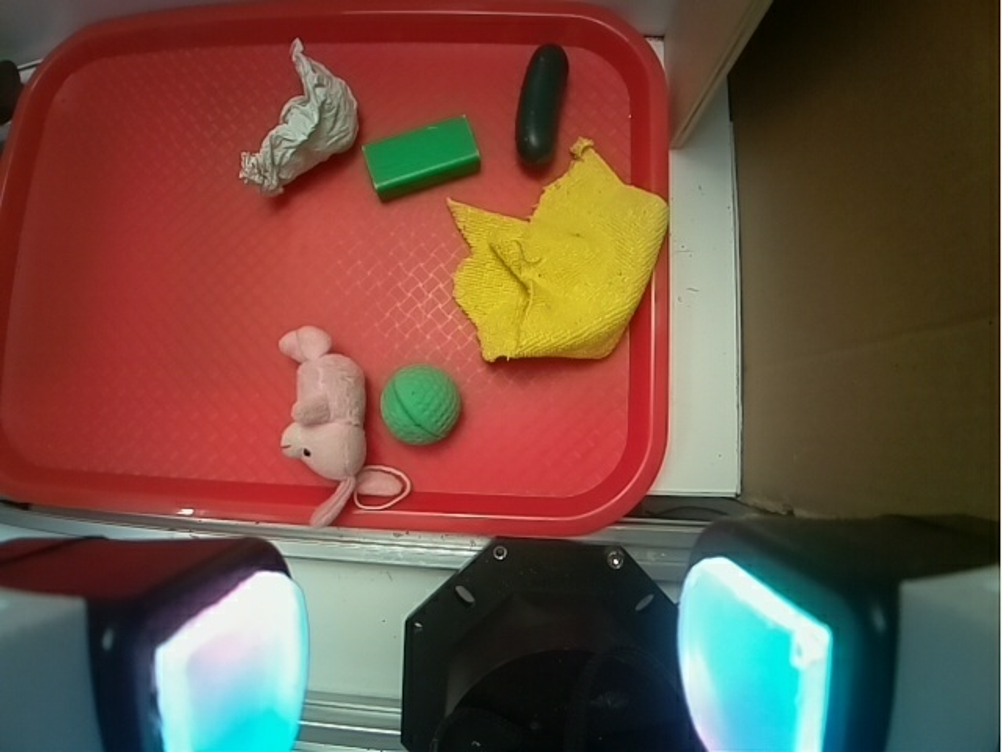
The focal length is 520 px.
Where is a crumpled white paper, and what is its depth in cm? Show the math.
Pixel: (302, 135)
Opposite edges: (277, 193), (331, 74)
Size in pixels = sqrt((331 - 277)**2 + (193 - 74)**2) = 131 px
Physical size ~ 6.7 cm
Depth = focal length * physical size / size in pixels = 520 * 6.7 / 131 = 26.6 cm
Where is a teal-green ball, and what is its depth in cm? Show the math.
Pixel: (420, 404)
Opposite edges: (381, 405), (461, 405)
Size in pixels = 461 - 381 = 80 px
Physical size ~ 3.8 cm
Depth = focal length * physical size / size in pixels = 520 * 3.8 / 80 = 24.7 cm
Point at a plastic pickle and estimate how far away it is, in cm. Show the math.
Pixel: (544, 102)
Opposite edges: (518, 101), (561, 109)
Size in pixels = sqrt((561 - 518)**2 + (109 - 101)**2) = 44 px
Physical size ~ 2.3 cm
Depth = focal length * physical size / size in pixels = 520 * 2.3 / 44 = 27.2 cm
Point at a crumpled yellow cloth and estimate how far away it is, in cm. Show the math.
Pixel: (556, 268)
Opposite edges: (462, 309), (667, 212)
Size in pixels = sqrt((667 - 462)**2 + (309 - 212)**2) = 227 px
Physical size ~ 11.2 cm
Depth = focal length * physical size / size in pixels = 520 * 11.2 / 227 = 25.7 cm
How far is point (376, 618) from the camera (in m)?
0.263
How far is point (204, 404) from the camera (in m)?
0.270
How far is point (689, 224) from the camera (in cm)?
27.0
